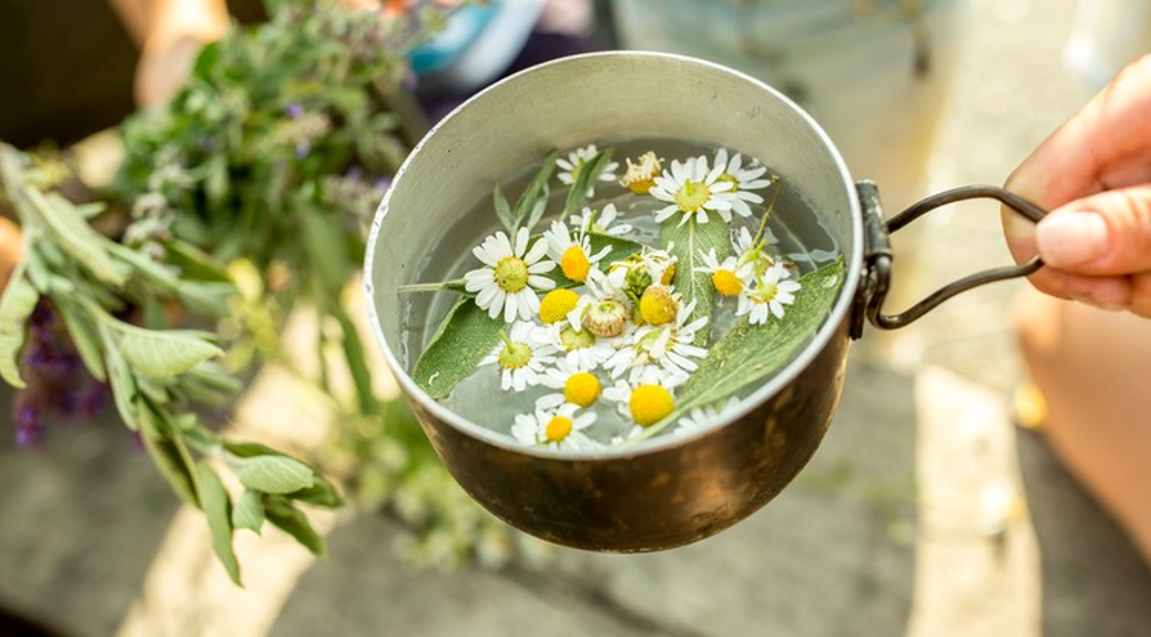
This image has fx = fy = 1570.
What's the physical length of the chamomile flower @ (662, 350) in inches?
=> 1.1 inches
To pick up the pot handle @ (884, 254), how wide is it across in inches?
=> 1.3 inches
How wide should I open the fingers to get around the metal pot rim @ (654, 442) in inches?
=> 4.4 inches
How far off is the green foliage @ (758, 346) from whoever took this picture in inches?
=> 15.2 inches
